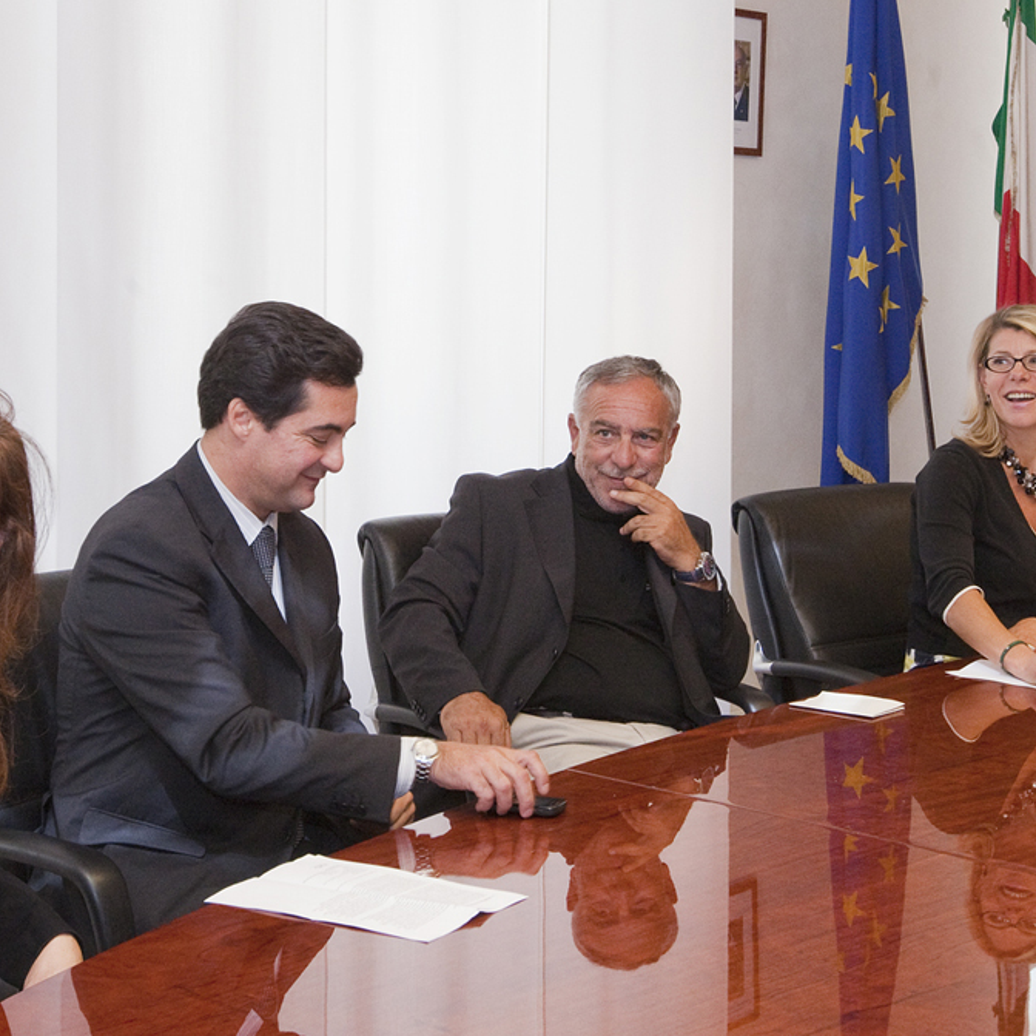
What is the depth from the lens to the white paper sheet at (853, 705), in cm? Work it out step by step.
Edges: (789, 705), (904, 707)
True size across the view ≈ 18.1 cm
Size in pixels = √((904 - 789)² + (707 - 705)²) = 115 px
Focal length ≈ 1640 px
Distance = focal length × true size / size in pixels = 1640 × 18.1 / 115 = 258.1 cm
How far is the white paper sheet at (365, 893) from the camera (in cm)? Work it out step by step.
Edges: (208, 900), (523, 897)
True size across the view ≈ 31.8 cm
Size in pixels = √((523 - 208)² + (900 - 897)²) = 315 px
Distance = focal length × true size / size in pixels = 1640 × 31.8 / 315 = 165.6 cm
